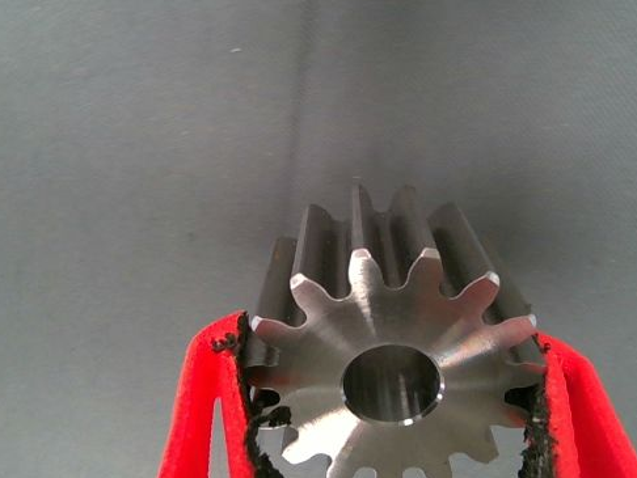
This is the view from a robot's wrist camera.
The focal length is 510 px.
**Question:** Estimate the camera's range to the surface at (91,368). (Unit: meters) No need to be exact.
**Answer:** Approx. 0.19 m

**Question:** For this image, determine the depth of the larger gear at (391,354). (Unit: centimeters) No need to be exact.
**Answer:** Approx. 9 cm

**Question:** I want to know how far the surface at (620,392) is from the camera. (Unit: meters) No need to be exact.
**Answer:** Approx. 0.18 m

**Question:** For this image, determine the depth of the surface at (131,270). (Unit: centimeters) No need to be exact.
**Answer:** Approx. 17 cm

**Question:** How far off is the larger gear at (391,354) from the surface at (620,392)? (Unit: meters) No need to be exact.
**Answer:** Approx. 0.14 m

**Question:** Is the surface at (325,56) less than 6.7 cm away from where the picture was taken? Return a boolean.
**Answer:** False

